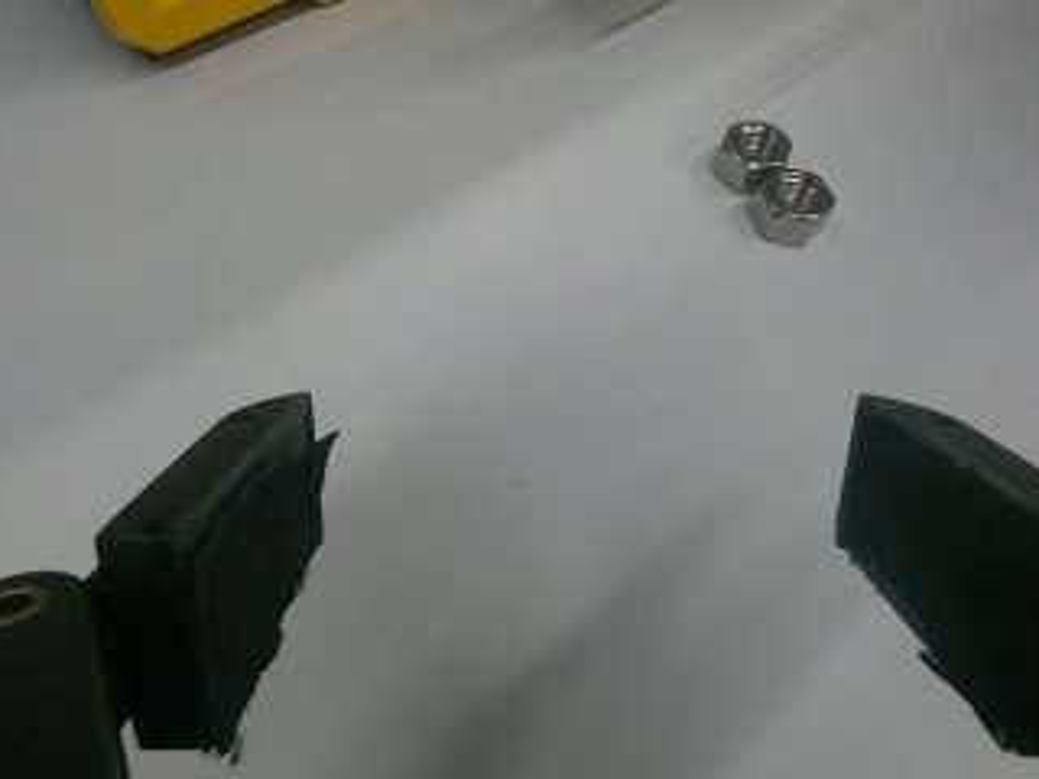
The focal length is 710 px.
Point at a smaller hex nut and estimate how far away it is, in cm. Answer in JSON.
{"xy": [793, 199], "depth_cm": 21.9}
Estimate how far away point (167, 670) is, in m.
0.068
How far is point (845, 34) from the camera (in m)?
0.272
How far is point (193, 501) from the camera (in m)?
0.071
